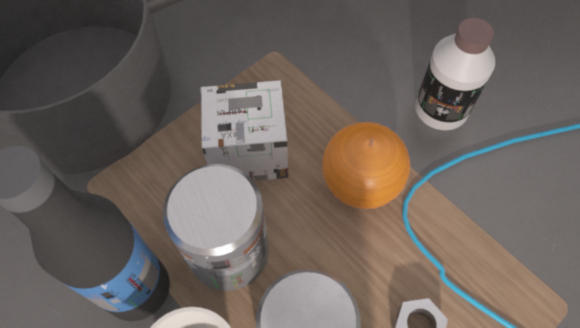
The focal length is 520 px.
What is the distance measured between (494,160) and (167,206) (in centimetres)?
32.9

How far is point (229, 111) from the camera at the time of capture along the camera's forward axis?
18.16 inches

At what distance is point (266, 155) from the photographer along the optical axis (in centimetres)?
46.7

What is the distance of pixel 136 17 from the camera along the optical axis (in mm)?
560

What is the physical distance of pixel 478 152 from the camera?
0.519 m

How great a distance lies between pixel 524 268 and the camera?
18.42 inches

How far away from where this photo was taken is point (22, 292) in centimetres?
46.4

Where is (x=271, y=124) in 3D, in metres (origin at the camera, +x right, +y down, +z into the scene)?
(-0.016, -0.035, 0.454)

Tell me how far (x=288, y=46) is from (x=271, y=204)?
19.8cm

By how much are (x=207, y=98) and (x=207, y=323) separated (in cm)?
19.8

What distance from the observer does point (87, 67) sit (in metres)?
0.574

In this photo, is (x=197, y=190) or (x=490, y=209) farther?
(x=490, y=209)

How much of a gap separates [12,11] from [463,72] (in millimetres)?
463

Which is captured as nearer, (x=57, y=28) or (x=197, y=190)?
(x=197, y=190)

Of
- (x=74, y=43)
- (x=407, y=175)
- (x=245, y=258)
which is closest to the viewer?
(x=245, y=258)

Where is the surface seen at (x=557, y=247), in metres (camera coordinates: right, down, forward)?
(0.247, 0.077, 0.477)

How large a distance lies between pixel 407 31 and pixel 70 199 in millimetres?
438

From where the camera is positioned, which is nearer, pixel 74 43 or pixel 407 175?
pixel 407 175

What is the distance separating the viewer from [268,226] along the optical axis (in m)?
0.489

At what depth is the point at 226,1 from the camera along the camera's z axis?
624 millimetres

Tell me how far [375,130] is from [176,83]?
238mm

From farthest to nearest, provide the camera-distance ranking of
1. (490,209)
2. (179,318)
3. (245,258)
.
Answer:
1. (490,209)
2. (245,258)
3. (179,318)

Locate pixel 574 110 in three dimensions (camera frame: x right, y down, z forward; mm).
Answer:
(301, -57, 546)
